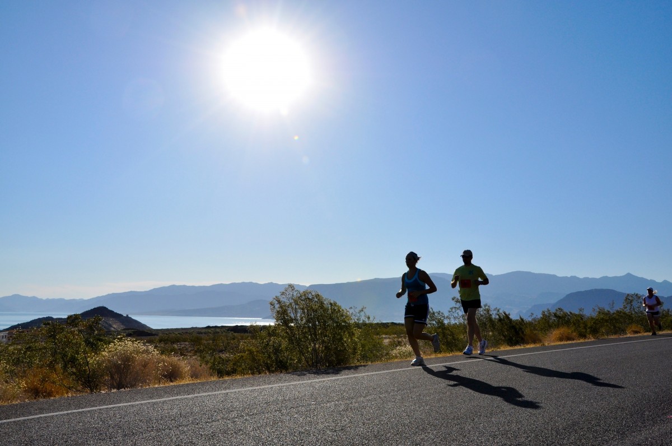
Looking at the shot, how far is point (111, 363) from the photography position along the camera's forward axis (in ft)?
24.7

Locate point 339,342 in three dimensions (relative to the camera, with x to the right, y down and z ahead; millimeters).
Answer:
(72, 2799, 10273)

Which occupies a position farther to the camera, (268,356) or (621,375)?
(268,356)

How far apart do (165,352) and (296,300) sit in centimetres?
370

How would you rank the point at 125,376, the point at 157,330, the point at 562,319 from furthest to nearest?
the point at 157,330, the point at 562,319, the point at 125,376

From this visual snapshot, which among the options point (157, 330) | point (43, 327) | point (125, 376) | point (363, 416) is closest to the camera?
point (363, 416)

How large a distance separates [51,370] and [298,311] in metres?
5.18

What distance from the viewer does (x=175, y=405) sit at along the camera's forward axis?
459 centimetres

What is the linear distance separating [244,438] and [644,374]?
5.97 metres

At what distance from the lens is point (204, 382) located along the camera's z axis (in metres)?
6.30

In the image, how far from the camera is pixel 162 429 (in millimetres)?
3674

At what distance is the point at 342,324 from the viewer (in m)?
10.7

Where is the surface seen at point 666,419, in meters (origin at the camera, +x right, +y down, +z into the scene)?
(2.92, 1.74, 3.86)

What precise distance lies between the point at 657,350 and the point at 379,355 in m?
9.00

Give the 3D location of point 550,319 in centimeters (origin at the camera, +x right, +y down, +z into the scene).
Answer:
(1107, 499, 2256)

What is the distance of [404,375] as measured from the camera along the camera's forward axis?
642 centimetres

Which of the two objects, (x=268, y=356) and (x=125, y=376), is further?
(x=268, y=356)

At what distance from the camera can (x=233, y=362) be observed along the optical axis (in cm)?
1515

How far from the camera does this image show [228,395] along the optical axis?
5.16 m

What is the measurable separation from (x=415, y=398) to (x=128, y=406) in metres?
3.07

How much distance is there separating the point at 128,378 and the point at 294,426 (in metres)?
5.04

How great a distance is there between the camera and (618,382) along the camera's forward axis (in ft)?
18.4

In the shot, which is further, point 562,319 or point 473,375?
point 562,319
